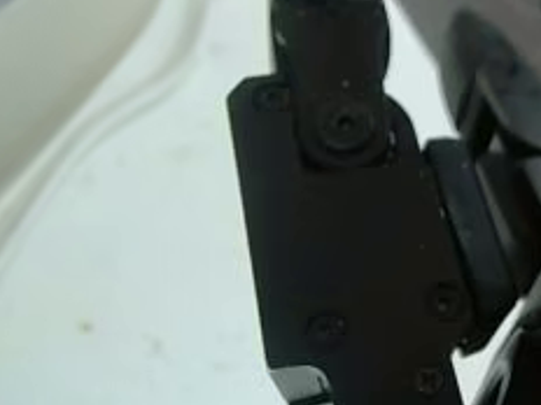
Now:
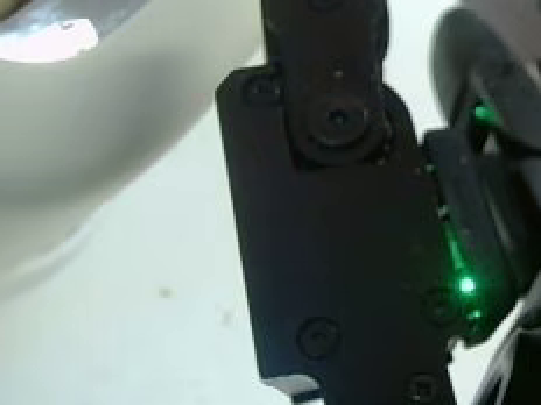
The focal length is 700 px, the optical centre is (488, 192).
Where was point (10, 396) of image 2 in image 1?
out of view
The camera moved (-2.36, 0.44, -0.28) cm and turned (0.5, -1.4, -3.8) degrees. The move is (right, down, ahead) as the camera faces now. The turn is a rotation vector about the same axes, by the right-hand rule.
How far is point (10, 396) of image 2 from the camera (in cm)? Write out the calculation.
In image 1: out of view, so can't triangulate
Depth by eye ≈ 22.0 cm
